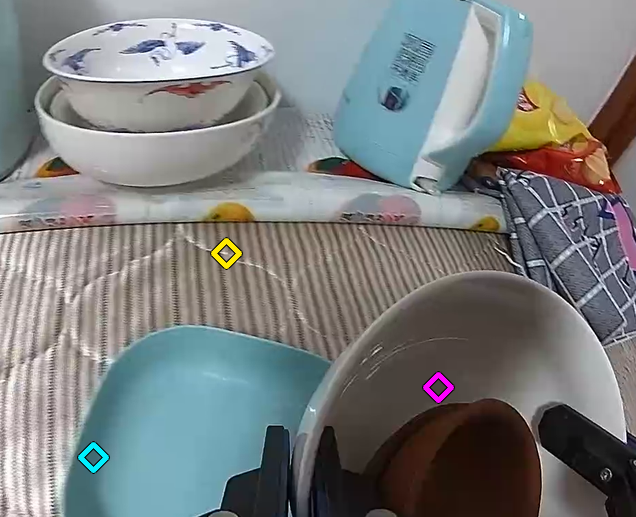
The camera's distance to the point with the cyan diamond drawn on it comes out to 16cm.
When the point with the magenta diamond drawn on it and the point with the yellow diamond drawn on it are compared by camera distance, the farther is the point with the yellow diamond drawn on it.
